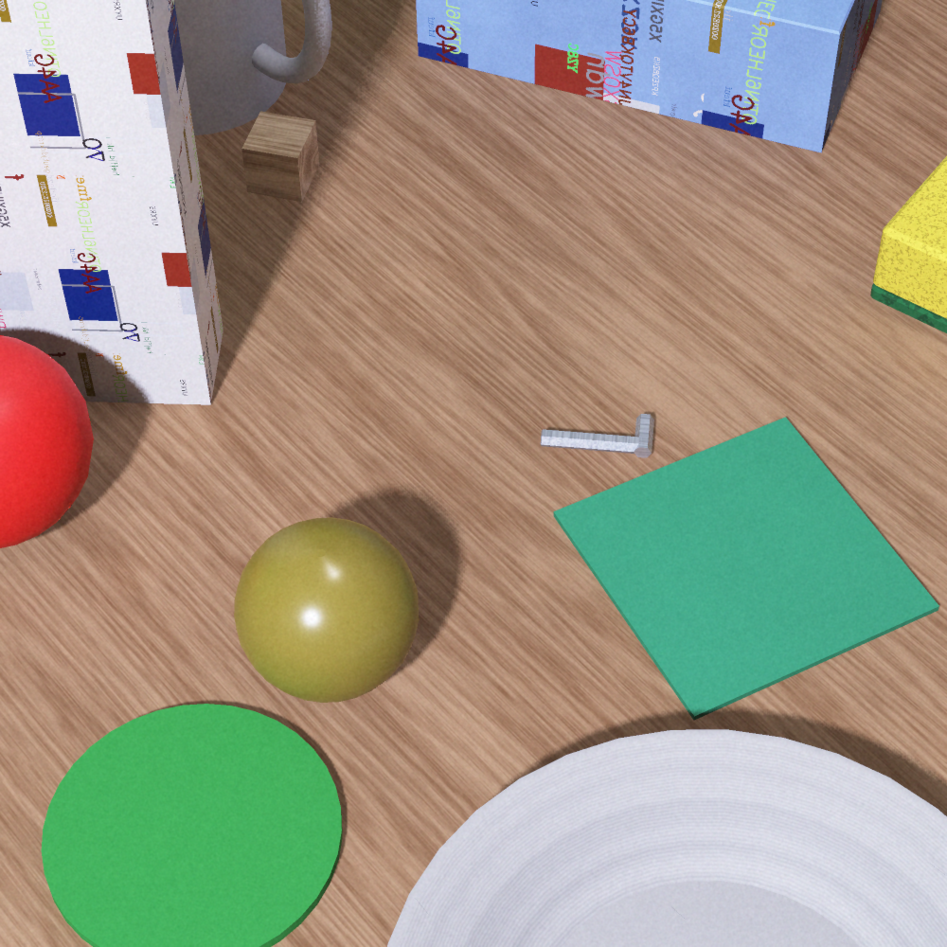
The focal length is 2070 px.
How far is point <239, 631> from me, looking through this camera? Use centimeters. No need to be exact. about 63 centimetres
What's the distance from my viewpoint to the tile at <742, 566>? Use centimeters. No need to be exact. about 68 centimetres
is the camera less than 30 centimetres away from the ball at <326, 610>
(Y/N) N
